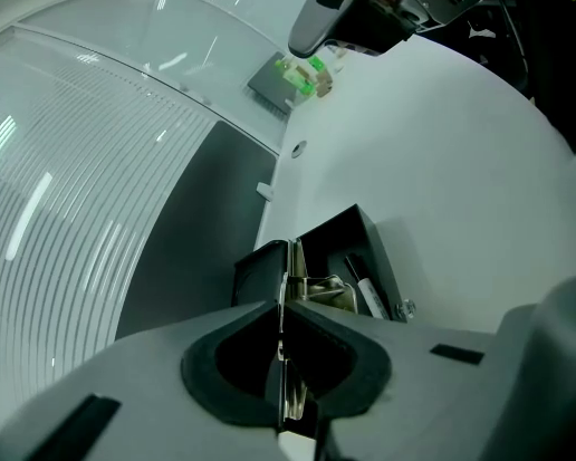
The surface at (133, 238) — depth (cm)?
about 27 cm

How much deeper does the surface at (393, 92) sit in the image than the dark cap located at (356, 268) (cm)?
about 6 cm

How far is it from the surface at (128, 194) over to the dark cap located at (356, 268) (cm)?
about 46 cm

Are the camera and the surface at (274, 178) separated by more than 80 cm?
no

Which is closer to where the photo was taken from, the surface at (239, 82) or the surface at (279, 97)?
the surface at (239, 82)

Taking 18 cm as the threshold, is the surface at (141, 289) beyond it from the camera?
yes

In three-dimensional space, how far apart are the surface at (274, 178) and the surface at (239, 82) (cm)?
about 52 cm

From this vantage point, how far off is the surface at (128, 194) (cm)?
about 28 cm

